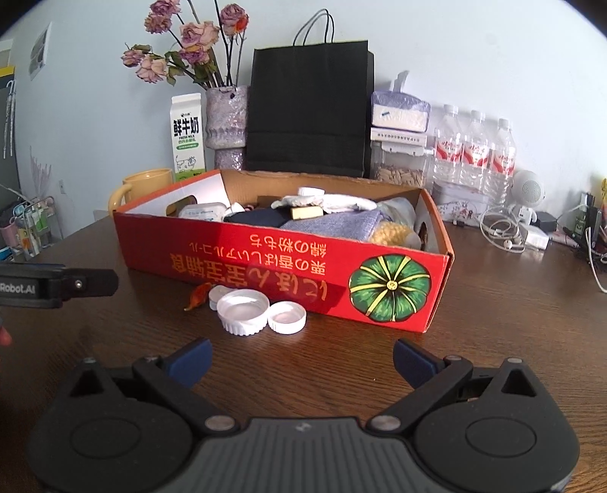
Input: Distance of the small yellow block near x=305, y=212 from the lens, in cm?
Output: 28 centimetres
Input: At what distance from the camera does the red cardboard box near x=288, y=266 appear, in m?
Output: 0.21 metres
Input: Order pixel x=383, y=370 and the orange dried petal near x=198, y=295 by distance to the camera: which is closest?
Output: pixel x=383, y=370
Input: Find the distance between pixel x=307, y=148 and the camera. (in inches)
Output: 20 inches
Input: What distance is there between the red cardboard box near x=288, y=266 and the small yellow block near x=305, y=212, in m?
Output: 0.09 metres
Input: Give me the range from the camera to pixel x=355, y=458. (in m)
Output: 0.05 metres
